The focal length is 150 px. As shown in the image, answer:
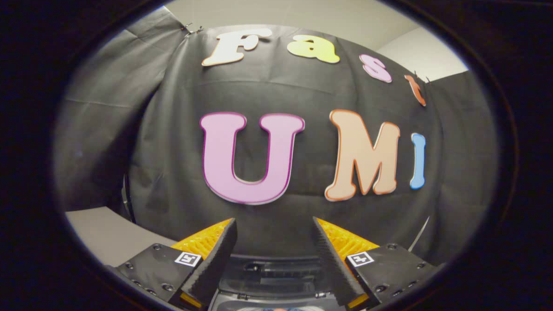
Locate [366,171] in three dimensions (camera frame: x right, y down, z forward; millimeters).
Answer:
(275, 52, 407)

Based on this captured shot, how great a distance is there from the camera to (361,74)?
465 mm

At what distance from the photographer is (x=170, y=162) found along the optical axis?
423 mm

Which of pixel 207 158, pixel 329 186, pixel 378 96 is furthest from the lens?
pixel 378 96

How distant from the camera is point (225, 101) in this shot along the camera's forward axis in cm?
42.5

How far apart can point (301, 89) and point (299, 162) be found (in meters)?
0.262

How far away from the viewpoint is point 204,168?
1.382 feet

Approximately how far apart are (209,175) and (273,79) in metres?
0.394

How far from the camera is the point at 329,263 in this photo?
2.73 inches

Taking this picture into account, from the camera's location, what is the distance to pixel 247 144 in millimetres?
416

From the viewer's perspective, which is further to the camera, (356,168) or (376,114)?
(376,114)

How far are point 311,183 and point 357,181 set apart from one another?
0.485ft

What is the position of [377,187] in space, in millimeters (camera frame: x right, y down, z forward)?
(343, 121, 421)

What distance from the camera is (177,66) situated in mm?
422

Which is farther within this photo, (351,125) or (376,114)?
(376,114)

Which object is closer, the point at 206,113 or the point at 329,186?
the point at 329,186

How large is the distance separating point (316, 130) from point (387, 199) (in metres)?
0.401

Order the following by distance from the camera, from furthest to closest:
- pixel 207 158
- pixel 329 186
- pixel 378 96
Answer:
pixel 378 96, pixel 207 158, pixel 329 186

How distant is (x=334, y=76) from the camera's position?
0.449 metres

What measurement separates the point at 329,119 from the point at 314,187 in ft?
0.760

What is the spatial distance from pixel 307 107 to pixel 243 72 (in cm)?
25.8

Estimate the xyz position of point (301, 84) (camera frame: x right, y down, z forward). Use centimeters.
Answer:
(7.9, -26.2, 43.5)

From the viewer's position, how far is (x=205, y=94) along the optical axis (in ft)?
1.411
